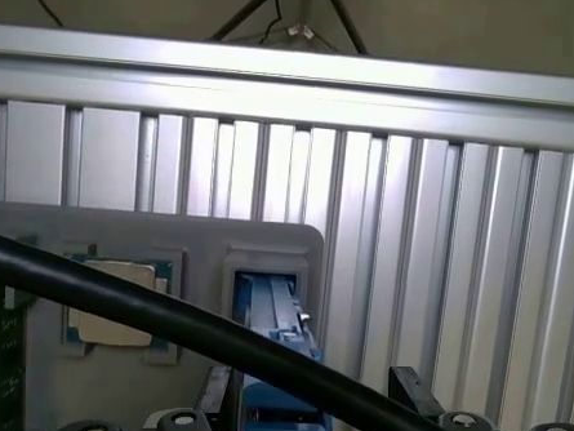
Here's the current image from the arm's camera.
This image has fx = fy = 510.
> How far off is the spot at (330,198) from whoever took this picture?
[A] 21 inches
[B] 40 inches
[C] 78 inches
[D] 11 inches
D
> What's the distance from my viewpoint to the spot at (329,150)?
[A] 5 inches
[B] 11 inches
B
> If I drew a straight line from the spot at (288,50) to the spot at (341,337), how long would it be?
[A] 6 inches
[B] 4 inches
A
